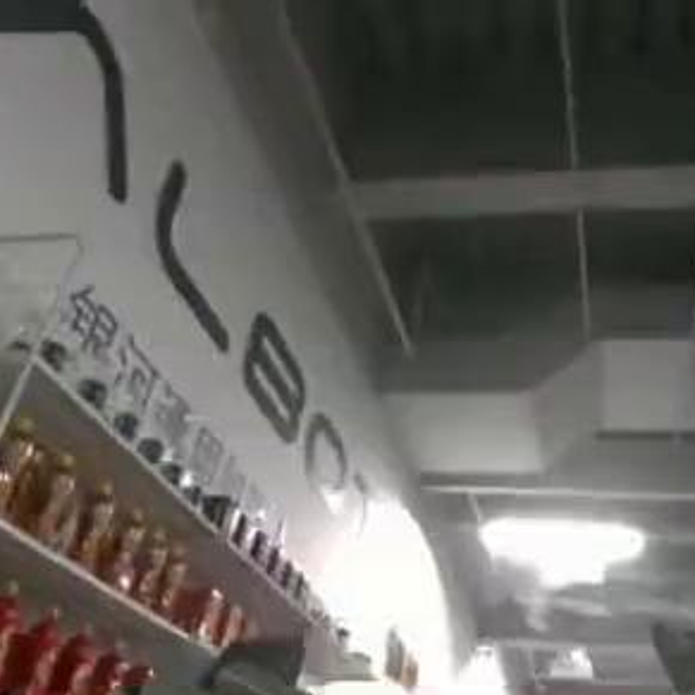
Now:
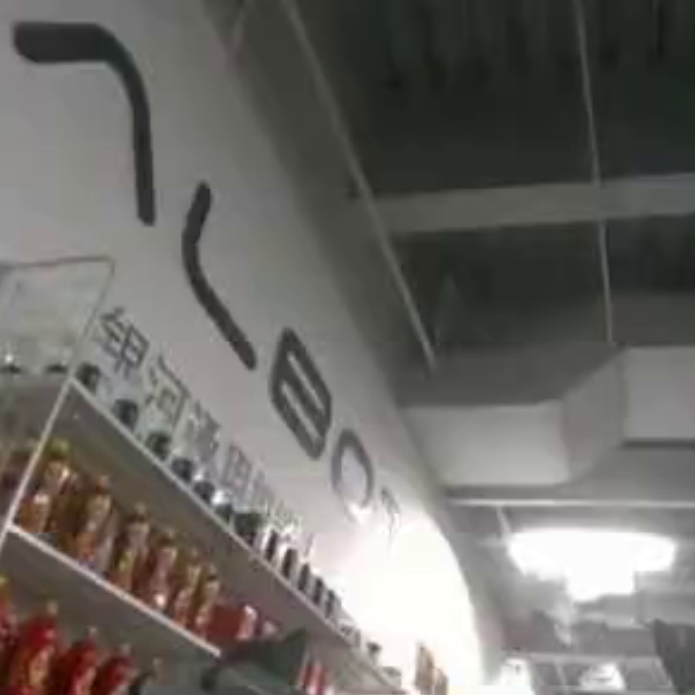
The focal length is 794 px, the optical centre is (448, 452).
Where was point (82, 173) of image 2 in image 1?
[52, 147]
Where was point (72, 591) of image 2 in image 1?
[34, 571]
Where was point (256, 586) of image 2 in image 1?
[224, 569]
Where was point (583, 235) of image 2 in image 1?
[562, 225]
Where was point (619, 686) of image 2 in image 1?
[588, 674]
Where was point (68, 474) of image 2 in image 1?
[31, 453]
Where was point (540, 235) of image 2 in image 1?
[519, 223]
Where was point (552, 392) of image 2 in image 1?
[528, 382]
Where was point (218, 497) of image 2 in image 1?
[187, 480]
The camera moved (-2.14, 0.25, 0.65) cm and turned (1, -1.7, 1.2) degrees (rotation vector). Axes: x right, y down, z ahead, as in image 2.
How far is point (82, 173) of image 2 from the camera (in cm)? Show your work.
In image 1: (52, 147)
Lens distortion: small
Without the rotation = (52, 147) rotated by (-1, 1.7, -1.2) degrees = (77, 175)
Shift in x = 77 - 82 = -5 px, too small to triangulate
Depth by eye: about 225.4 cm
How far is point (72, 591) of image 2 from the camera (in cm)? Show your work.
In image 1: (34, 571)
Lens distortion: small
Without the rotation = (34, 571) rotated by (-1, 1.7, -1.2) degrees = (65, 592)
Shift in x = 65 - 72 = -7 px, too small to triangulate
Depth by eye: about 175.0 cm
